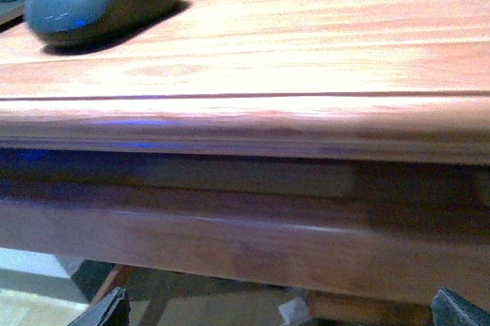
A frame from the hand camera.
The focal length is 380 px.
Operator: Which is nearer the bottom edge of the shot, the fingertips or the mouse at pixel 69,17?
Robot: The fingertips are closer to the bottom edge than the mouse at pixel 69,17.
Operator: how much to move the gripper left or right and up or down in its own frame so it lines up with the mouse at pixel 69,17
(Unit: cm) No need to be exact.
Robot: Move the gripper 11 cm to the left and 6 cm up.
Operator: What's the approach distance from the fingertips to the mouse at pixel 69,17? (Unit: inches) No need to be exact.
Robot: I'd say 6 in.
